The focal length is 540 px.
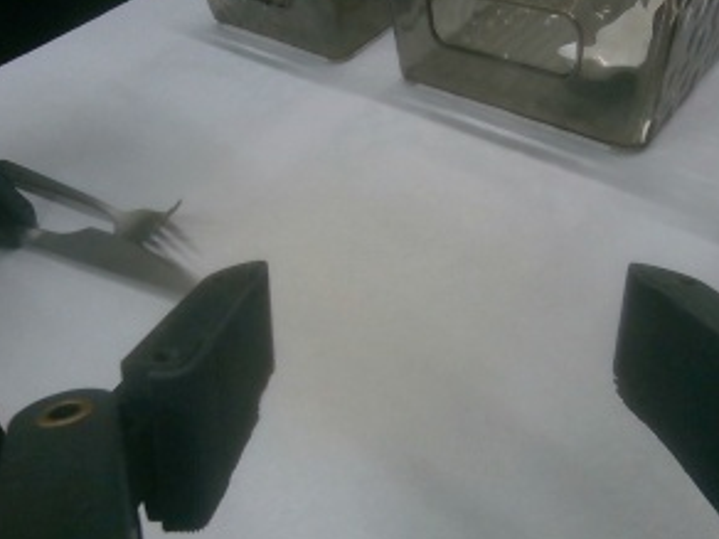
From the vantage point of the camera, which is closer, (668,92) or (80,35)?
(668,92)

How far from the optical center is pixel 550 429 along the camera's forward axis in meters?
0.173

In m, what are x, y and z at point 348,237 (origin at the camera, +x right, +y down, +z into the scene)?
(-0.005, -0.015, 0.249)

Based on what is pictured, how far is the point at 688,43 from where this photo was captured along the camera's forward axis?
21.7 centimetres

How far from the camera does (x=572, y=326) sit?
7.64 inches

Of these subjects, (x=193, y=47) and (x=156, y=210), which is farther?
(x=193, y=47)

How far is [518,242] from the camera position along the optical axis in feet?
0.736

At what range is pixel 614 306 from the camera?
0.195 meters

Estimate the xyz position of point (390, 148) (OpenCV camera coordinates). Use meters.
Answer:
(0.017, -0.064, 0.283)

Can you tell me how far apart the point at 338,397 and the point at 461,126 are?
0.162 m

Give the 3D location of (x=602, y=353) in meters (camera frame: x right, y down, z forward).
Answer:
(0.086, 0.030, 0.185)

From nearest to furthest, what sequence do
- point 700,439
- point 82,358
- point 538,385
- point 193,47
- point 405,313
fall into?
point 700,439 → point 538,385 → point 405,313 → point 82,358 → point 193,47

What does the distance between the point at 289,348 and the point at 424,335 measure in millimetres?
54

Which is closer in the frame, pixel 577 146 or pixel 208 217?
pixel 577 146

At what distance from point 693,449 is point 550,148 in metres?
0.204

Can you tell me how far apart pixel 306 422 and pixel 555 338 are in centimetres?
9.5

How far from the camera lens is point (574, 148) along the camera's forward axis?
253 mm

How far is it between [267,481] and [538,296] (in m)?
0.120

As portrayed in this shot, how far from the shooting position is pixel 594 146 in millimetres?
251

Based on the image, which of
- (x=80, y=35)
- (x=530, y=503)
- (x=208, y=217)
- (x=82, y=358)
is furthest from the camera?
(x=80, y=35)

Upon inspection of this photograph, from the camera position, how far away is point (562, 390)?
180 millimetres

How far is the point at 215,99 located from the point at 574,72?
0.746 feet

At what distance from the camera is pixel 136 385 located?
6.5cm
